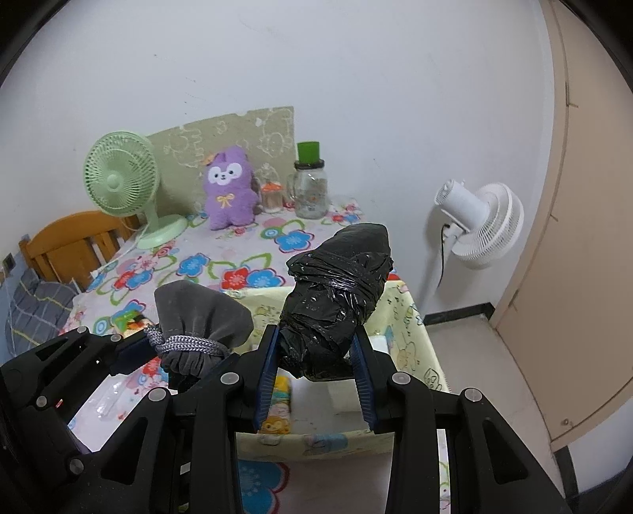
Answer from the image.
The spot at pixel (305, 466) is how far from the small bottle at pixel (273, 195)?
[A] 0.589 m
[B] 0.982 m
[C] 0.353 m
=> A
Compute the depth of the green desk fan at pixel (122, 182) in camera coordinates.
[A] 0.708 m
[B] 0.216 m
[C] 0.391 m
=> C
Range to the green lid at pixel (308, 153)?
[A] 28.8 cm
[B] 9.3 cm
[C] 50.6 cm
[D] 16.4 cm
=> C
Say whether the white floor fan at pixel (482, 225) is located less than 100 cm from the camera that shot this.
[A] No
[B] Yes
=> B
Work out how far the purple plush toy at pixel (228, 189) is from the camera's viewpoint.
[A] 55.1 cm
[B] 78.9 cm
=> A
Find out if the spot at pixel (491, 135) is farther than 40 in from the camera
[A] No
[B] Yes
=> A
